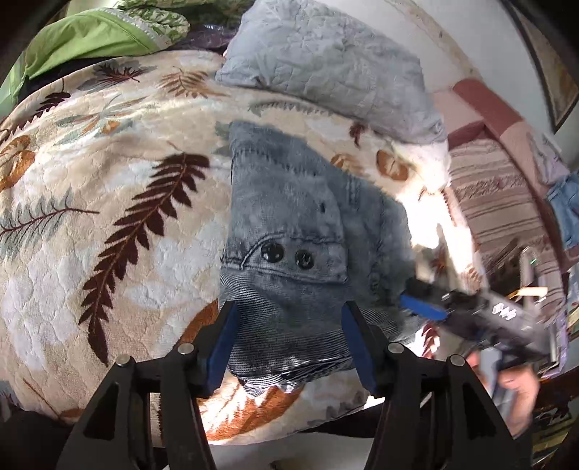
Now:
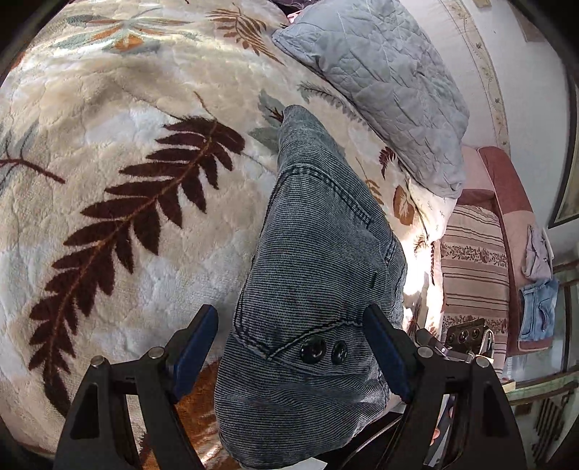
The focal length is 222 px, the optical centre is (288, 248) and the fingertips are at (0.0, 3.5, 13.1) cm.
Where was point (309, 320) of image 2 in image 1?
[261, 230]
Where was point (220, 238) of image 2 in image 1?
[205, 219]
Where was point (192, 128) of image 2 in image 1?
[171, 163]
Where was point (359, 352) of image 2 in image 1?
[327, 261]
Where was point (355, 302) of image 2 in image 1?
[310, 224]
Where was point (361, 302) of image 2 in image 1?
[316, 224]
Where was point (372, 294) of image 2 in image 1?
[326, 217]
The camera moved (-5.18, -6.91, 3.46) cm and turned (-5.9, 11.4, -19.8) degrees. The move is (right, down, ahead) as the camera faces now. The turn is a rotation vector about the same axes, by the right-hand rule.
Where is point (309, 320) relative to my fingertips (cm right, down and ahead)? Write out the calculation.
Match in image 1: (261, 230)
Lens distortion: small
Without the rotation = (261, 230) rotated by (5.9, -11.4, 19.8) degrees = (227, 189)
Disparity in y = 189 − 320 = -131 px
Pixels from centre = 189 − 248 = -59 px
Depth = (focal length × move down − pixels from centre × move ahead) / disparity = (222 × (-6.91) − (-59) × 3.46) / (-131) = (-1534.02 − (-204.14)) / (-131) = -1329.88 / (-131) = 10.2 cm
Right of the camera = (x − centre x) × depth / focal length = (309 − 288) × 10.2 / 222 = 1.0 cm
Down from the camera = (y − centre y) × depth / focal length = (320 − 248) × 10.2 / 222 = 3.3 cm
Offset = (right, down, depth) − fingertips = (1.0, 3.3, 10.2) − (0.0, 3.5, 13.1) = (1.0, -0.2, -2.9) cm
Between the fingers? maybe
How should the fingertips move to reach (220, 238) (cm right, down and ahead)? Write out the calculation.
Match in image 1: (205, 219)
Lens distortion: small
Without the rotation = (205, 219) rotated by (5.9, -11.4, 19.8) degrees = (169, 153)
Disparity in y = 153 − 238 = -85 px
Pixels from centre = 153 − 248 = -95 px
Depth = (focal length × move down − pixels from centre × move ahead) / disparity = (222 × (-6.91) − (-95) × 3.46) / (-85) = (-1534.02 − (-328.7)) / (-85) = -1205.32 / (-85) = 14.2 cm
Right of the camera ≈ -4.5 cm
Down from the camera ≈ -0.7 cm
Offset = (right, down, depth) − fingertips = (-4.5, -0.7, 14.2) − (0.0, 3.5, 13.1) = (-4.5, -4.2, 1.1) cm
Between the fingers? no
